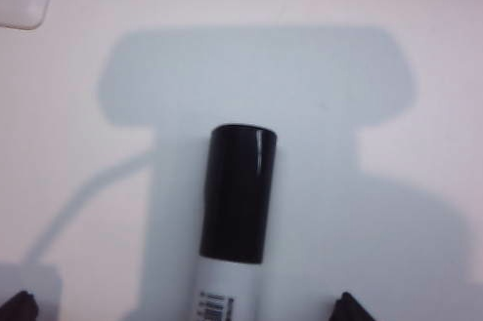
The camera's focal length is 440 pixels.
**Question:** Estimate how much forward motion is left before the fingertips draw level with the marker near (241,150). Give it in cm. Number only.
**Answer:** 2.4

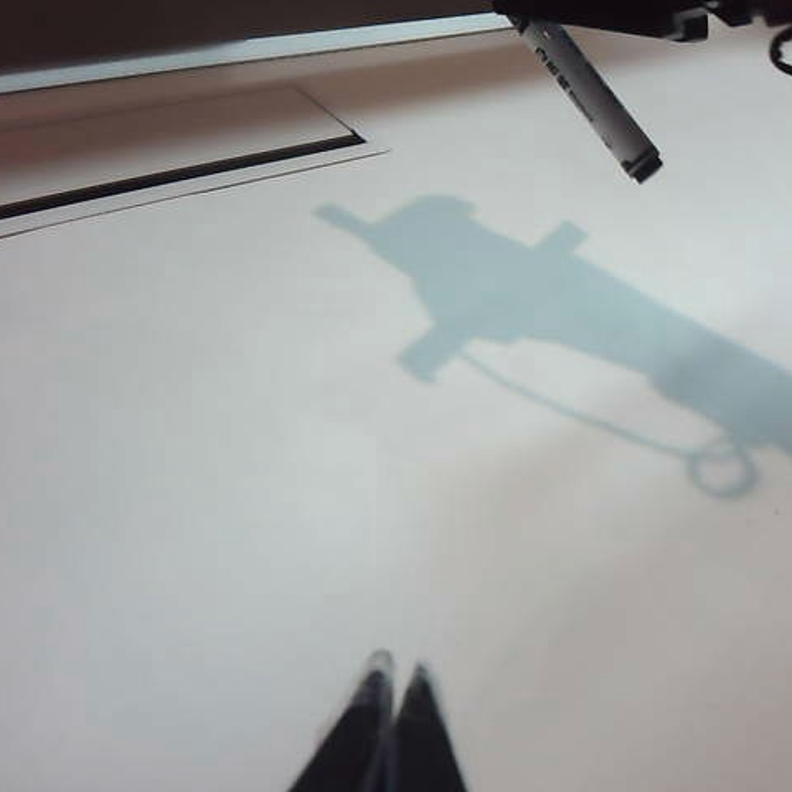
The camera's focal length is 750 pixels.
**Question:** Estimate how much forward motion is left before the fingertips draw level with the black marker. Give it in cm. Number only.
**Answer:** 28.7

